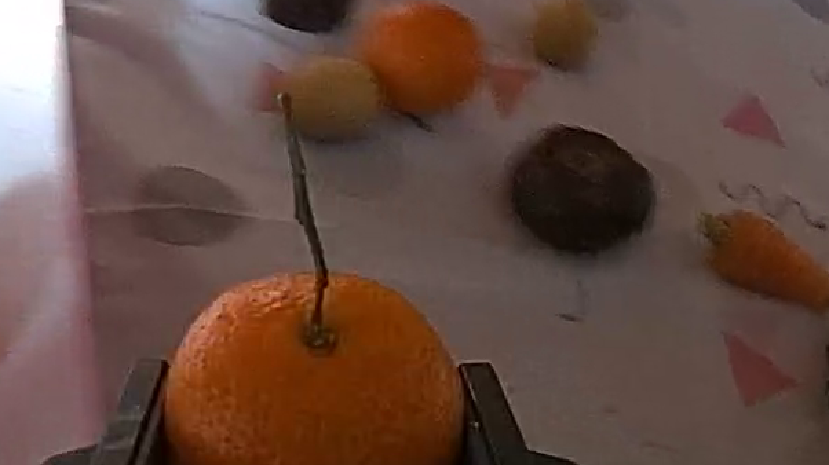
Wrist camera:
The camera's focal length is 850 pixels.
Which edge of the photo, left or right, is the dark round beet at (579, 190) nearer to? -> Right.
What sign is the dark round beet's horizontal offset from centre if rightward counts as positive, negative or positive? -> Positive.
